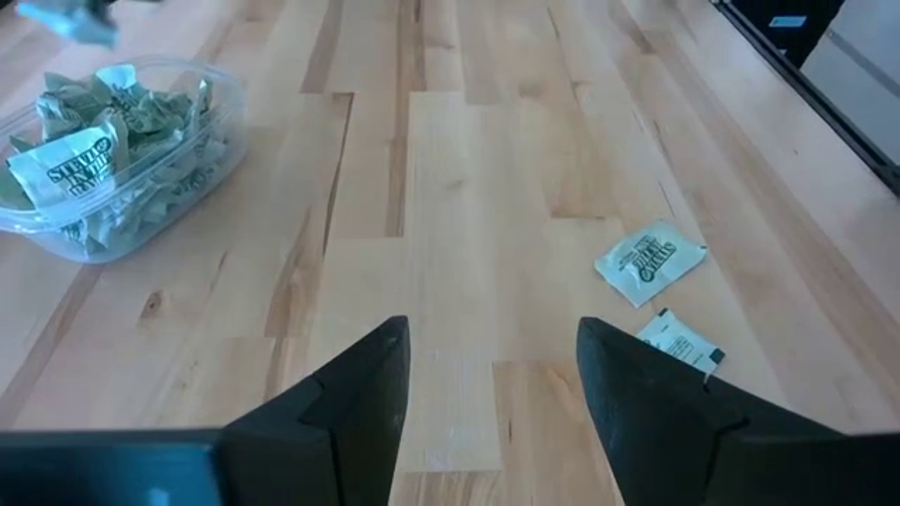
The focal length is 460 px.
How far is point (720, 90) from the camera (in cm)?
36.9
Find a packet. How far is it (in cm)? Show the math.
Pixel: (654, 255)
Edge pixels: (633, 235), (670, 283)
Span in the image = sqrt((670 - 633)^2 + (283 - 235)^2) = 61 px
True span: about 3.4 cm
Distance from the camera = focal length * true span / span in the image = 460 * 3.4 / 61 = 25.6 cm
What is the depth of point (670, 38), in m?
0.426
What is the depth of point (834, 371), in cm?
21.3
